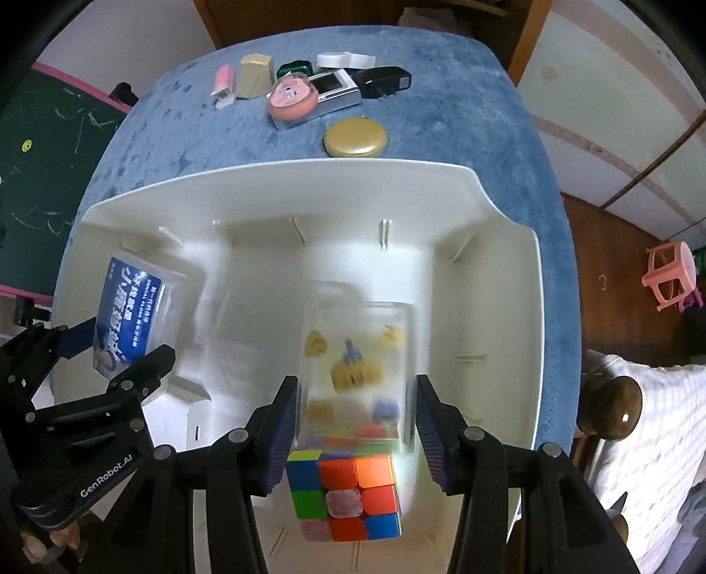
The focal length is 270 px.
Between point (218, 183) and point (182, 439), the one that comes first in depth is point (218, 183).
Between point (346, 488) and point (253, 314), the greater distance from the camera belongs to point (253, 314).
The picture puts point (290, 534) at a depth of 0.146 metres.
By my estimate, point (297, 490) is 0.111 metres from the camera.
In camera coordinates, point (206, 190) has a depth of 0.124 metres.
Measured in 3D, the distance from point (218, 183) to point (346, 488) is 0.166 metres.
